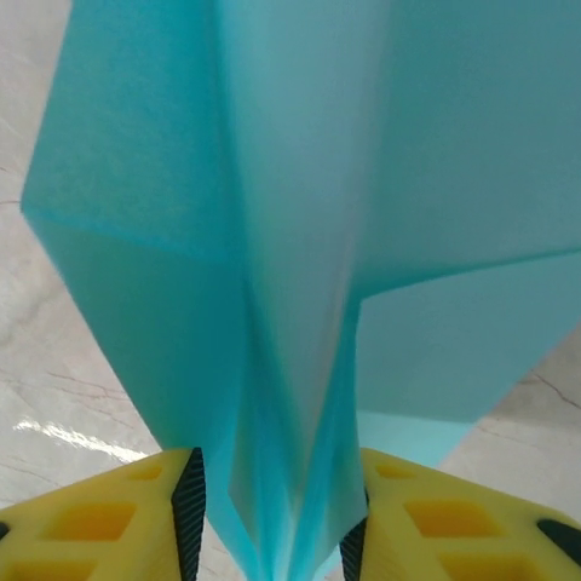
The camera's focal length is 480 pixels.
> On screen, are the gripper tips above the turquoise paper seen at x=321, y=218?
No.
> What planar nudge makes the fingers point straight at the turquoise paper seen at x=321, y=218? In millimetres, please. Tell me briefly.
Move 10mm right and 44mm up.
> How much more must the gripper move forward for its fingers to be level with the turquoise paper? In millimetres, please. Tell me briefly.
22mm ahead.
